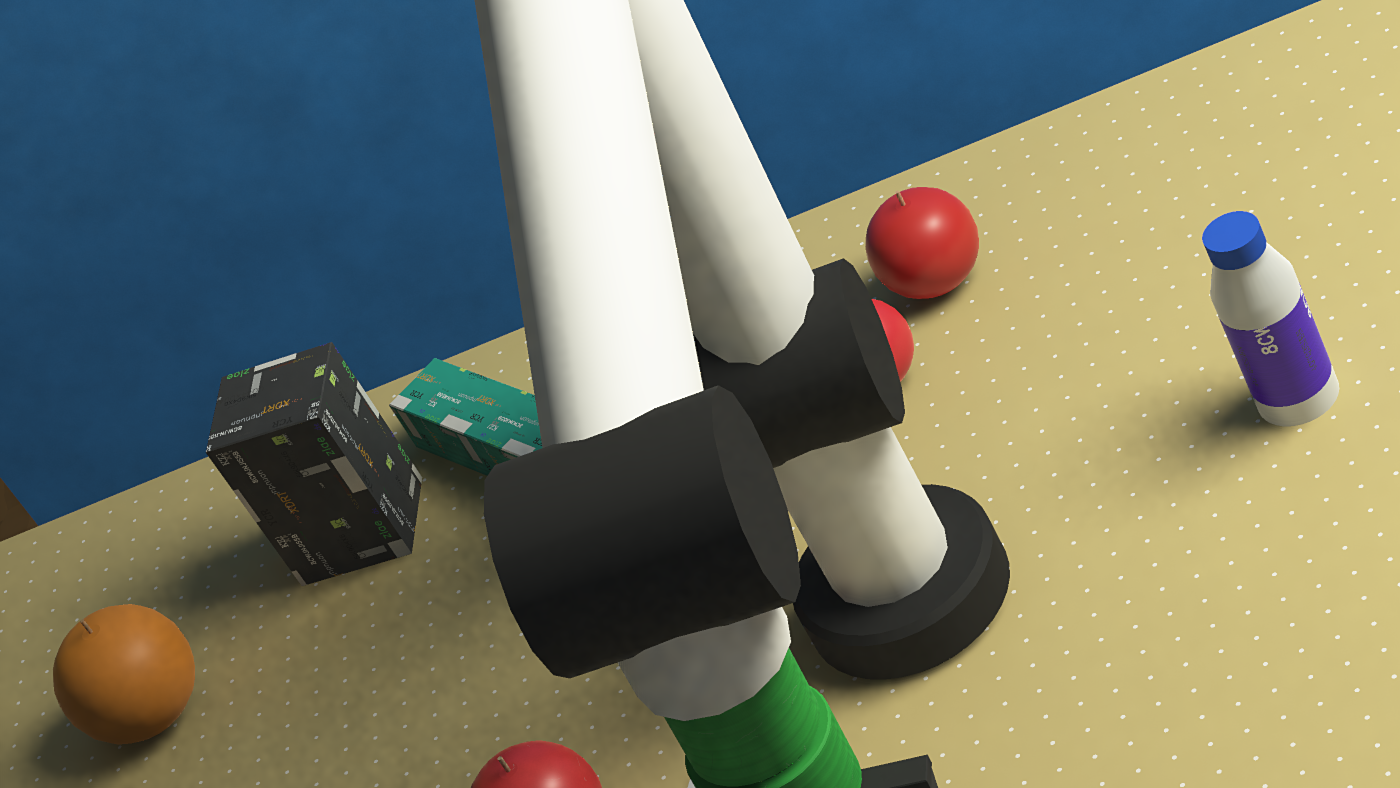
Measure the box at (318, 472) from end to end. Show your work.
Actual size ≈ 14.0 cm
Edges: (249, 368), (379, 562)
Size in the image = √((379 − 249)² + (562 − 368)²) = 234 px
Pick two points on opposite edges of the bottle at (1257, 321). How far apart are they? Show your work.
Actual size ≈ 4.4 cm
Edges: (1226, 334), (1306, 301)
Size in the image = √((1306 − 1226)² + (334 − 301)²) = 87 px
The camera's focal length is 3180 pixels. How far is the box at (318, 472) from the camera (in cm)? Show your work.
Distance = focal length × actual size / size in the image = 3180 × 14.0 / 234 = 190.3 cm
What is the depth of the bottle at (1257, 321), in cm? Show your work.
Distance = focal length × actual size / size in the image = 3180 × 4.4 / 87 = 160.8 cm
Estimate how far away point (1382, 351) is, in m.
1.686
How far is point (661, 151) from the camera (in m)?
1.490
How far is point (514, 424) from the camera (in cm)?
188.5
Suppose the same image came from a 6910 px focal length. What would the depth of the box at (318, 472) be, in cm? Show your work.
Distance = focal length × actual size / size in the image = 6910 × 14.0 / 234 = 413.4 cm
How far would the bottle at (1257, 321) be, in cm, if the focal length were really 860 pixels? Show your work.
Distance = focal length × actual size / size in the image = 860 × 4.4 / 87 = 43.5 cm
